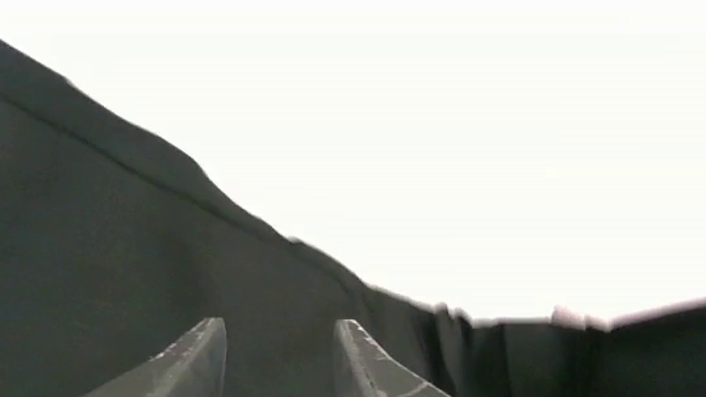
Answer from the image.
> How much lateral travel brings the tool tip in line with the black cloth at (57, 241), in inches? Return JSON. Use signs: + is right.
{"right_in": -5.1}
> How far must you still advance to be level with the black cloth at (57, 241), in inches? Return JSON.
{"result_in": 4.2}
